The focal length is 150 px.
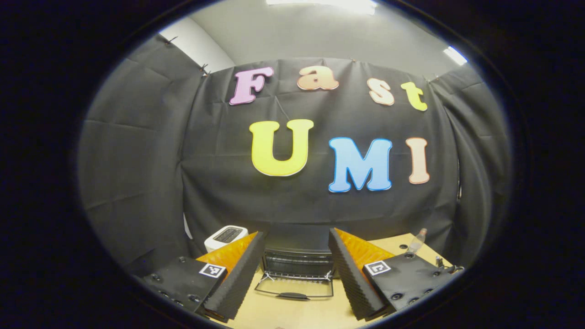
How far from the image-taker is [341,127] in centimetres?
75.0

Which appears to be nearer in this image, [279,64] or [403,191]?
[403,191]

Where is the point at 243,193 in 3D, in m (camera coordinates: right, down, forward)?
(-0.276, 0.172, 0.782)

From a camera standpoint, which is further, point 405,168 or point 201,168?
point 201,168

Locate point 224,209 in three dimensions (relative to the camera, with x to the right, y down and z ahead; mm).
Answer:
(-420, 300, 799)

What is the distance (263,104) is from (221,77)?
525 millimetres

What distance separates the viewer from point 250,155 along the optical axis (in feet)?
2.585

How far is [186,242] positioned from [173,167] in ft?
1.921

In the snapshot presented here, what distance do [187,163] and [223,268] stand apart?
0.993m

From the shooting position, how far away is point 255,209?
775 mm

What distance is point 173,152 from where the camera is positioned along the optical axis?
2.330ft

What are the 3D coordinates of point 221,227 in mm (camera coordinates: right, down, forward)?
(-470, 458, 813)

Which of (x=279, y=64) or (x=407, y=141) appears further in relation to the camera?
(x=279, y=64)

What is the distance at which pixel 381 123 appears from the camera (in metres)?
0.714

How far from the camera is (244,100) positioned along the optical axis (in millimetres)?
820

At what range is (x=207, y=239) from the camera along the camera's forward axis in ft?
1.528

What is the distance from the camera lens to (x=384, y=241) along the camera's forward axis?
25.25 inches

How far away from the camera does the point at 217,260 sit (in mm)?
79

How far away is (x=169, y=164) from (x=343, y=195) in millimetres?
1060

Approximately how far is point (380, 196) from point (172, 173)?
4.151 ft

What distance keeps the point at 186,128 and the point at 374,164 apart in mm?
1266
